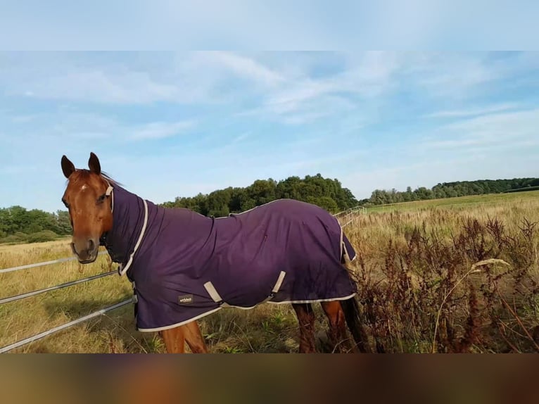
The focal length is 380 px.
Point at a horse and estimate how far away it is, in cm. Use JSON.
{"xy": [215, 260], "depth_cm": 262.6}
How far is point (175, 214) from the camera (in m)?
2.719
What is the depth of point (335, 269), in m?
2.821
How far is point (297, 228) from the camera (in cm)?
280.9
